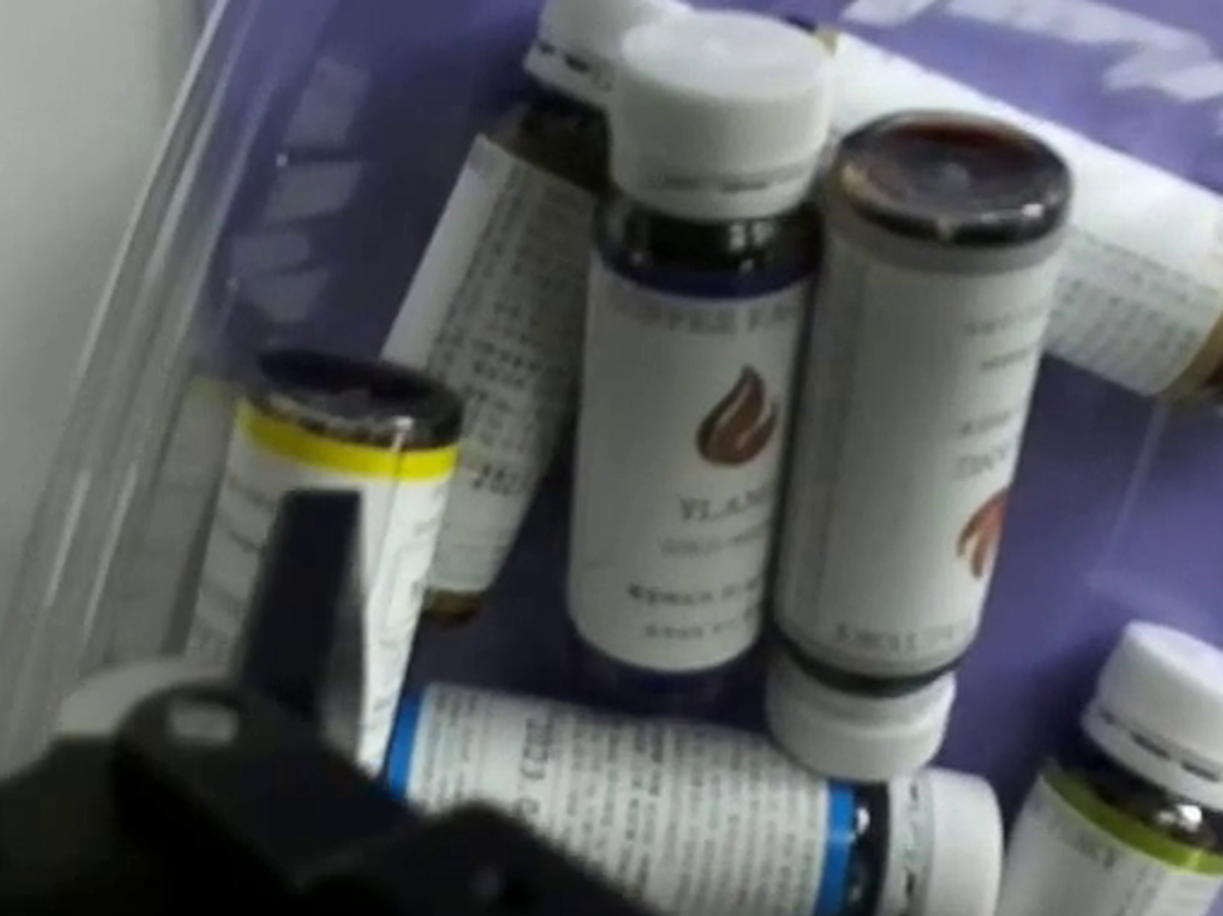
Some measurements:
Can you tell how far the white-capped bottle at pixel (950,191) is from the camera?
[a] 36.0 centimetres [b] 17.3 centimetres [c] 8.3 centimetres [d] 4.0 centimetres

[b] 17.3 centimetres

With the gripper opened to 4 centimetres, will the white-capped bottle at pixel (950,191) fit between the fingers?
[a] Yes [b] No

[a] Yes

